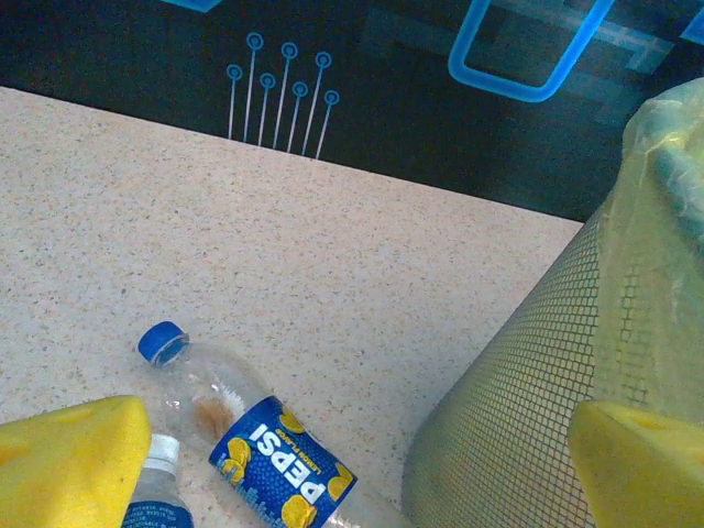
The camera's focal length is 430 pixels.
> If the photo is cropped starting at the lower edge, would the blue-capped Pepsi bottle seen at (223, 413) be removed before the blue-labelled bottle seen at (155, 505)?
no
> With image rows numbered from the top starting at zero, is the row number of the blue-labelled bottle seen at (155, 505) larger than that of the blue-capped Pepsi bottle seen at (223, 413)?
yes
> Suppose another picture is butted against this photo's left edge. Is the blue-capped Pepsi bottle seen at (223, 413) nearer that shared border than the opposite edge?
yes
